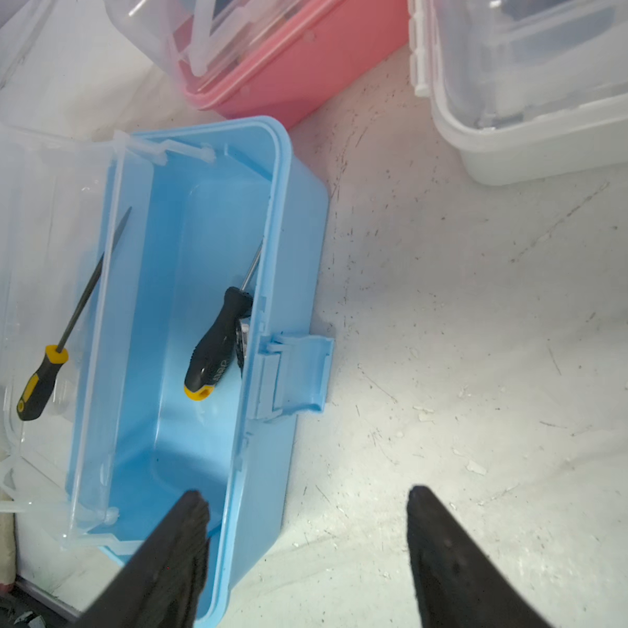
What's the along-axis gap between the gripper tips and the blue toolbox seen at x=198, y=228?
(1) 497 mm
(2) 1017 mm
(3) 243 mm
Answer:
3
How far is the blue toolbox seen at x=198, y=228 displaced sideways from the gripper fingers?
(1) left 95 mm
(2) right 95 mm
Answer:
1
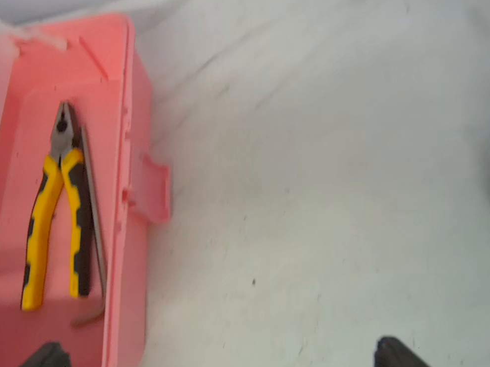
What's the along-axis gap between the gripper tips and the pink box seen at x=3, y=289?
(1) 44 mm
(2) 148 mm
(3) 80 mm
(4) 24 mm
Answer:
2
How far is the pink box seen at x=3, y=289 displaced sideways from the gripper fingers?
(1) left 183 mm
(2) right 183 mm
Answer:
1
